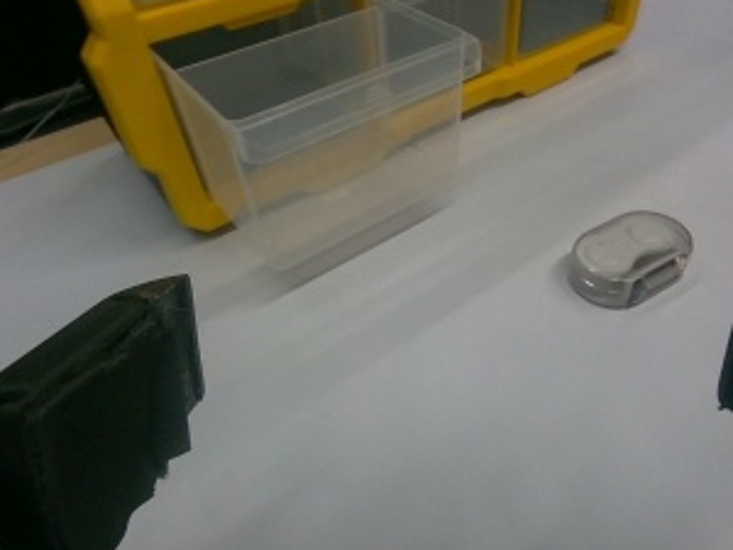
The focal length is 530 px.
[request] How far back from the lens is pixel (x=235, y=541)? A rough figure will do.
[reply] ~19 cm
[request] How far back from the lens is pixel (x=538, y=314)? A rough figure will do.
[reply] ~25 cm
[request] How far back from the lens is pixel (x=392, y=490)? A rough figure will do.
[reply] ~20 cm
